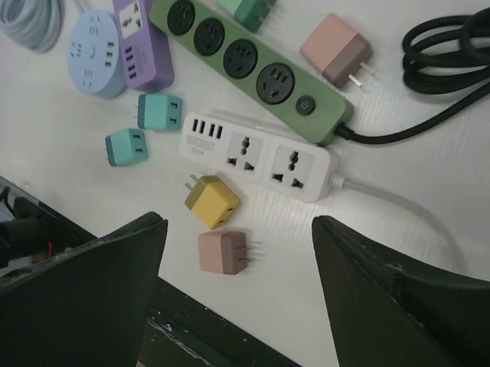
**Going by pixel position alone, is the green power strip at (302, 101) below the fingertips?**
No.

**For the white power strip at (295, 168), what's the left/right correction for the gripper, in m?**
Close to 0.047 m to the right.

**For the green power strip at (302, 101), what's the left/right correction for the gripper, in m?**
Close to 0.052 m to the right.

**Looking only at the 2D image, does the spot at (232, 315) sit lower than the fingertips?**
Yes.

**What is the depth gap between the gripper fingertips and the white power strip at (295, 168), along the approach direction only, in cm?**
9.5 cm along the approach axis.

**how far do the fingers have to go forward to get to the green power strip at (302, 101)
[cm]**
Something like 13.4 cm.

